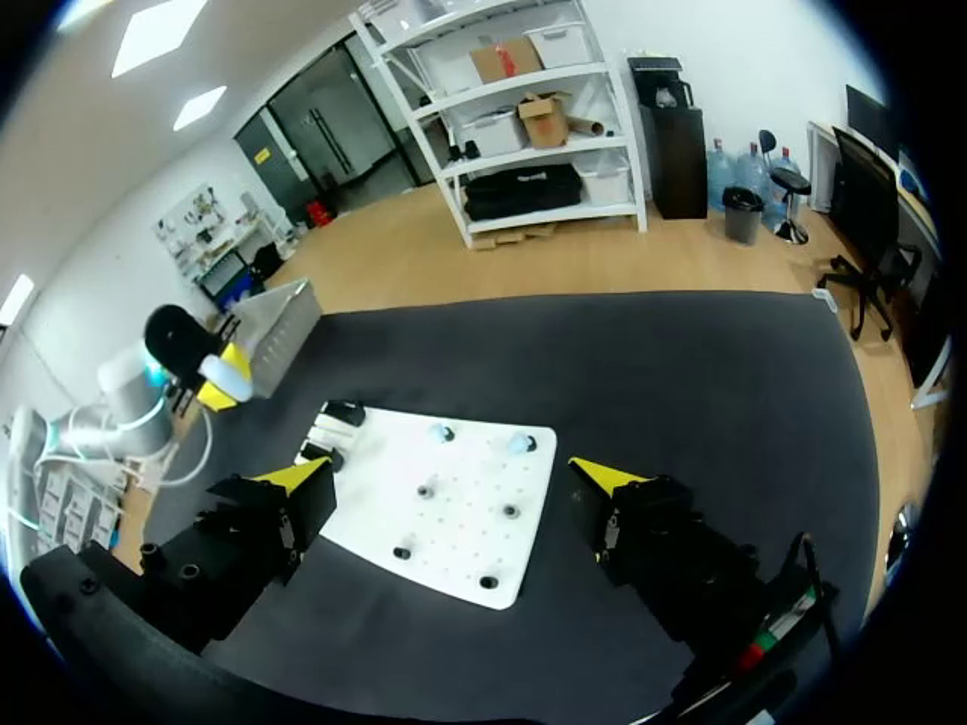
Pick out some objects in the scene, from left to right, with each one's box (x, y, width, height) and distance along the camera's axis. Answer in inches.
- gray plastic basket: [233, 279, 89, 120], 18.8 in
- black bag: [251, 243, 32, 39], 149.6 in
- white pegboard: [307, 408, 249, 202], 10.0 in
- white metal shelf: [441, 133, 185, 45], 52.6 in
- white plastic bin: [462, 107, 65, 50], 56.3 in
- black bag: [465, 163, 117, 58], 70.9 in
- white metal shelf: [468, 201, 170, 33], 65.2 in
- cardboard box: [518, 94, 52, 54], 49.0 in
- white plastic bin: [573, 154, 59, 51], 58.3 in

